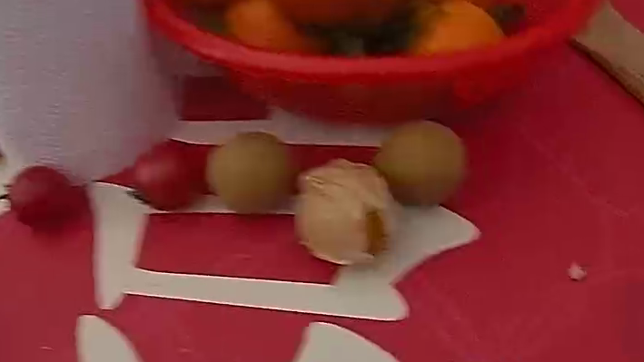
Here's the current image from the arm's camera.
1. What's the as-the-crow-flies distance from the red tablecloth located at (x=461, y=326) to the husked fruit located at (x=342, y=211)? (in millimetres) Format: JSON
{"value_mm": 46}
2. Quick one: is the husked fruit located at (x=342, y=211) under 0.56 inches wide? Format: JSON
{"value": false}
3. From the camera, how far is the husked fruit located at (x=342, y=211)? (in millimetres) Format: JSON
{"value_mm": 147}
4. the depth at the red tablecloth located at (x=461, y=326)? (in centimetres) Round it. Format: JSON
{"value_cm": 15}
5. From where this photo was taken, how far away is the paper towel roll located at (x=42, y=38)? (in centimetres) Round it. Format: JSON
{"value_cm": 15}
